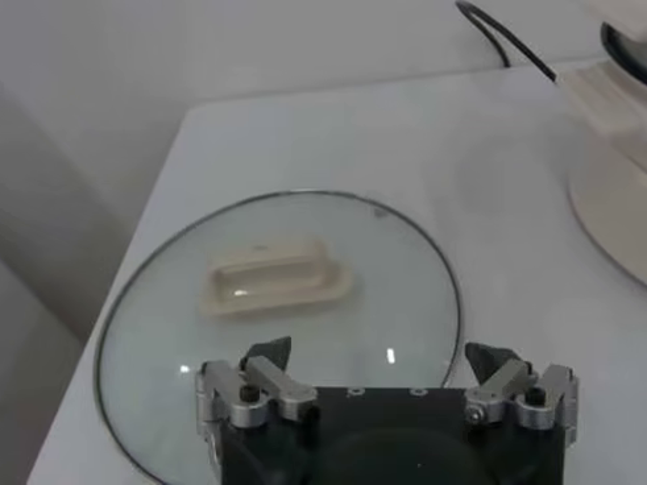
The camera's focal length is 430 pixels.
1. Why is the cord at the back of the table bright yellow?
It isn't yellow; it's black.
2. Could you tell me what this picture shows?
A black and silver gripper is in front of a round glass lid with a cream handle on a white tabletop, with part of a cream appliance at the right and a dark cord behind.
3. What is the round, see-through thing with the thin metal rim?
It is a glass lid, like one for a pan.
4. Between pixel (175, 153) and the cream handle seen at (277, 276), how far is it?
0.298 metres
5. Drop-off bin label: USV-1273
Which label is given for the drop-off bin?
The drop-off bin's label is USV-1273.
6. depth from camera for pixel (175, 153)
0.540 metres
